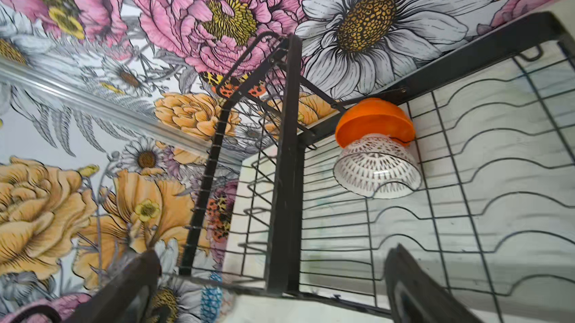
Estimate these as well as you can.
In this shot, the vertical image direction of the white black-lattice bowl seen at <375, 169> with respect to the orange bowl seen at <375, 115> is down.
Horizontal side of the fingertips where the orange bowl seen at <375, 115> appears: right
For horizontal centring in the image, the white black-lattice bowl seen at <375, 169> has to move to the left.
